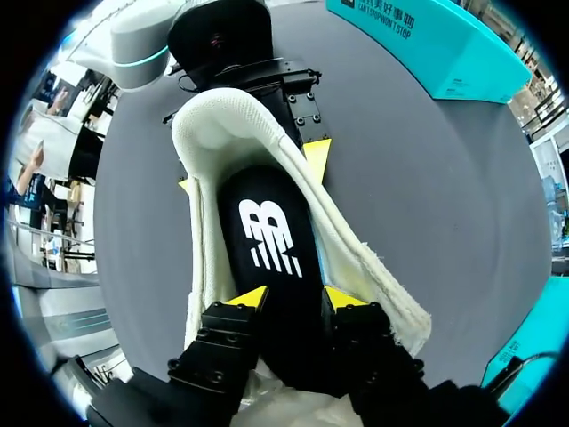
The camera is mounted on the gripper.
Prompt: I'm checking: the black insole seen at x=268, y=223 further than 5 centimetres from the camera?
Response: Yes.

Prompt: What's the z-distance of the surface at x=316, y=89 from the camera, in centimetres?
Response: About 18.1 centimetres.

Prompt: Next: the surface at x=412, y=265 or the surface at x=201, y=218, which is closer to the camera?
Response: The surface at x=201, y=218.

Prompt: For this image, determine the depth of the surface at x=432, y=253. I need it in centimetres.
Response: About 14.3 centimetres.

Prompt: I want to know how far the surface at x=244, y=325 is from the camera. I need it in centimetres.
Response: About 7.0 centimetres.

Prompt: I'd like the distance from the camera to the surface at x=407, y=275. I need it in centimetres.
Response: About 14.5 centimetres.

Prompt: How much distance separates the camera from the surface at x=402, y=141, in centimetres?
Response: About 16.0 centimetres.

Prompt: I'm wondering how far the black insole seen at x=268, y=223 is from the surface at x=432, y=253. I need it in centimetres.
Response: About 15.4 centimetres.

